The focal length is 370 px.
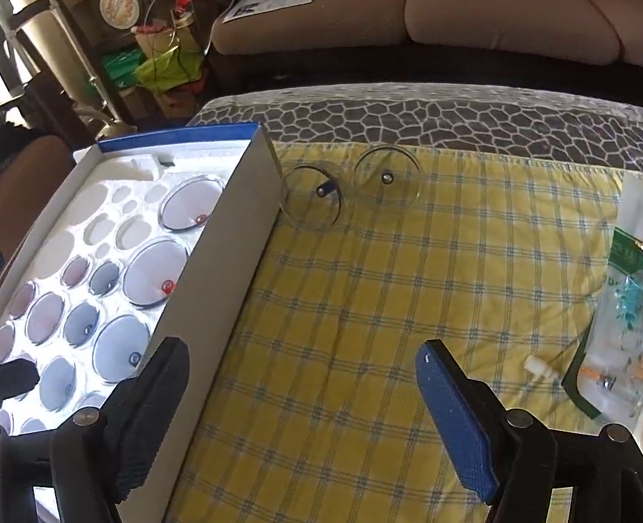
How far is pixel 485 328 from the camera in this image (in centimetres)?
29.8

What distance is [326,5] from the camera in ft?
2.873

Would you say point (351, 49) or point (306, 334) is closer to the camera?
point (306, 334)

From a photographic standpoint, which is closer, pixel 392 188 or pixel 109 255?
pixel 109 255

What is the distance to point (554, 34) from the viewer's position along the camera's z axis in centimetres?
69.7

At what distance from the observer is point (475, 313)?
1.014 ft

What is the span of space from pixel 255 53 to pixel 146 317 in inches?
39.96

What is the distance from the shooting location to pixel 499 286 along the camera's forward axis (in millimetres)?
318

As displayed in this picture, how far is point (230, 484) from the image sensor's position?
10.18 inches

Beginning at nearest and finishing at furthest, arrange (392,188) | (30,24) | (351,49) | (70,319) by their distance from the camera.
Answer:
1. (70,319)
2. (392,188)
3. (351,49)
4. (30,24)

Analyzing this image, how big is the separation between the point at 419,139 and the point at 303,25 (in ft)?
2.281

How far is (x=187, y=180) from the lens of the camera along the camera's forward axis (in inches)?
14.10

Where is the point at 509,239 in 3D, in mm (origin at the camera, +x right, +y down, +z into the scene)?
(191, -21, 343)

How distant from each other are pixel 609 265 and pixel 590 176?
13.9 cm

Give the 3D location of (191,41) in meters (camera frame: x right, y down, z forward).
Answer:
(-0.469, -0.798, 1.125)

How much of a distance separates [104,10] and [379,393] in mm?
1916

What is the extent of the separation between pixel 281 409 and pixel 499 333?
19.6cm

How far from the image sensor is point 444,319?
0.313m

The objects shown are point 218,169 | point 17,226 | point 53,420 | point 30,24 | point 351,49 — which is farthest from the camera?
point 30,24

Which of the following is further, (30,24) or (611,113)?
(30,24)

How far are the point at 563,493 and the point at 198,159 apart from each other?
0.476 meters

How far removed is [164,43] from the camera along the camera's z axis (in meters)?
1.125

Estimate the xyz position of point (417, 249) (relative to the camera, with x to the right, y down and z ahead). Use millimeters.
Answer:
(95, -11, 361)
